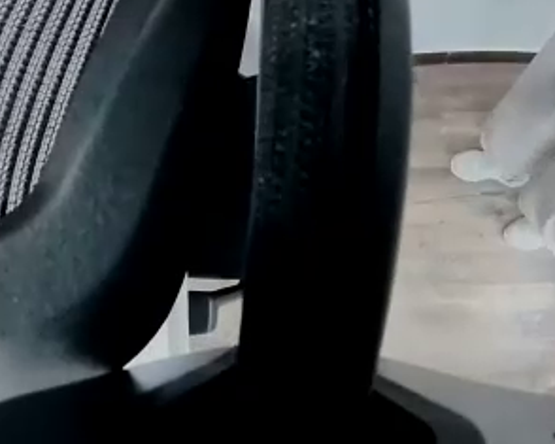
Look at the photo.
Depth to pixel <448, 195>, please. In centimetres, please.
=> Depth: 83.5 centimetres.
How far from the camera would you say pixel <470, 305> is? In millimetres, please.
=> Roughly 795 millimetres from the viewpoint.
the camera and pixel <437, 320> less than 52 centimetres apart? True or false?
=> False.
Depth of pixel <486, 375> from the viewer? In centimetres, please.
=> 75.5 centimetres.
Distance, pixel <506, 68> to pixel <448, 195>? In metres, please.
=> Approximately 0.511 metres.
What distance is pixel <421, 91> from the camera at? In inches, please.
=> I'd say 34.0 inches.
